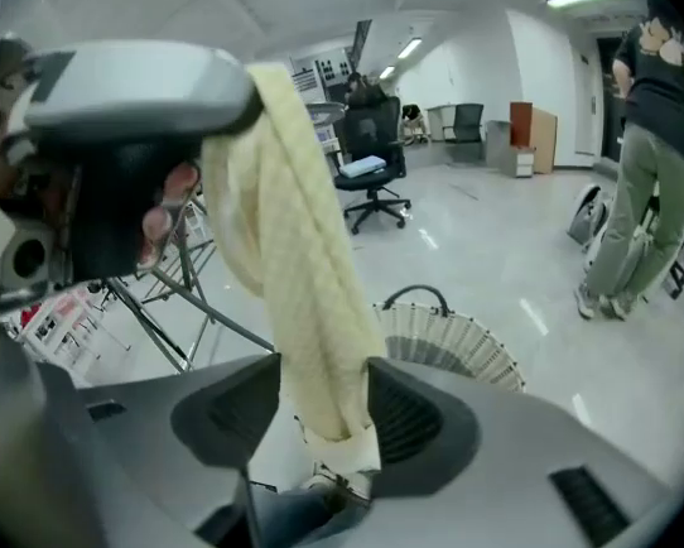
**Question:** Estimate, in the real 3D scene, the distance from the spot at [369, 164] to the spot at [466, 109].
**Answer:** 2.25 m

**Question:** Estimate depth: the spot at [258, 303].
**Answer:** 1.21 m

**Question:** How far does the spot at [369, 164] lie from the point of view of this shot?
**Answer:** 1.37 m

